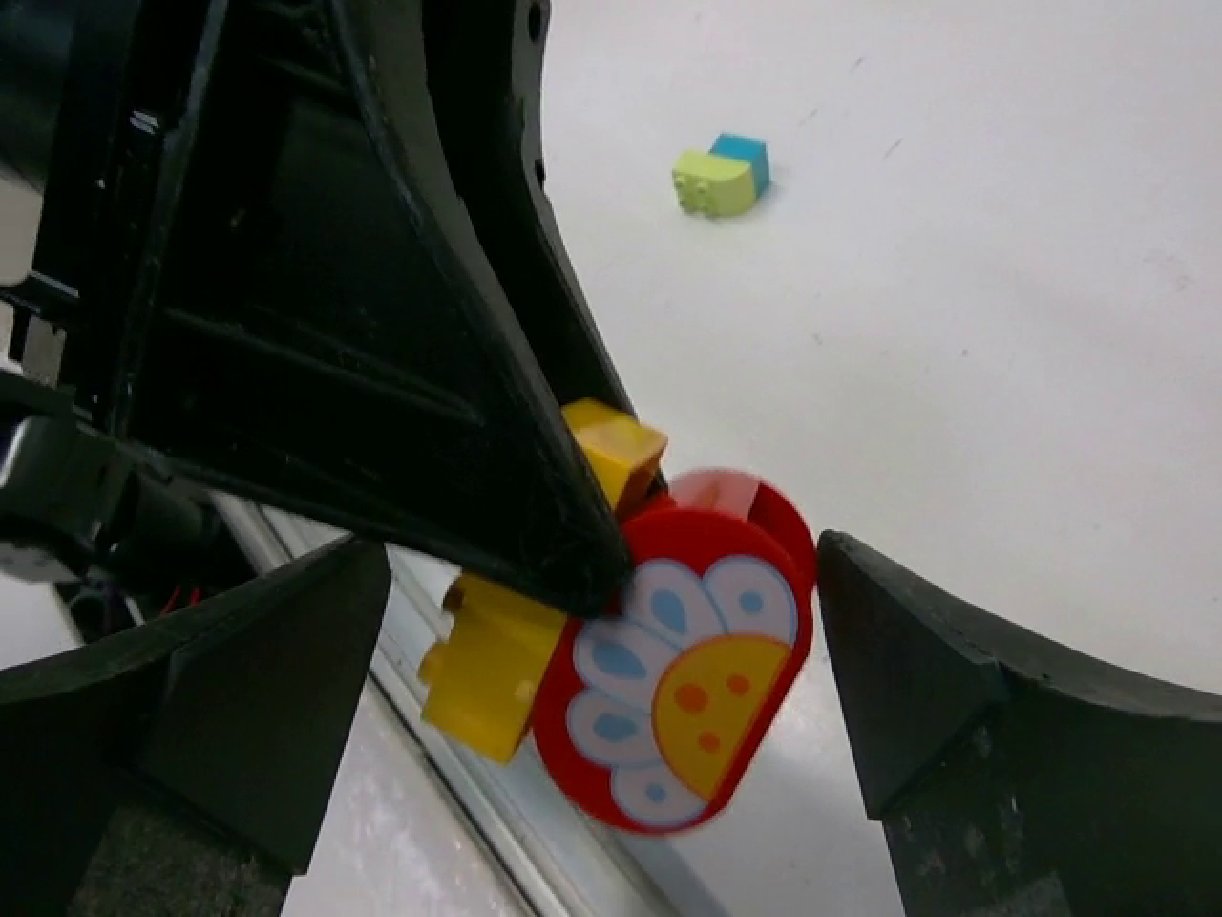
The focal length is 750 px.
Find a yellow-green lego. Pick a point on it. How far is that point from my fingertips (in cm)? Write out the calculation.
Where the fingertips would meet: at (598, 549), depth ~ 14.9 cm
Yellow-green lego: at (715, 186), depth ~ 46.3 cm
Forward = object depth - fingertip depth = 46.3 - 14.9 = 31.4 cm
Right of the fingertips ~ 6.0 cm
Down from the fingertips ~ -18.4 cm
Straight-line distance = sqrt(forward**2 + right**2 + down**2) = sqrt(31.4**2 + 6.0**2 + (-18.4)**2) = 36.9 cm
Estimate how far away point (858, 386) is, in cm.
40.5
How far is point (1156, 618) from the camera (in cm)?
31.9
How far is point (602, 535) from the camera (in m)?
0.12
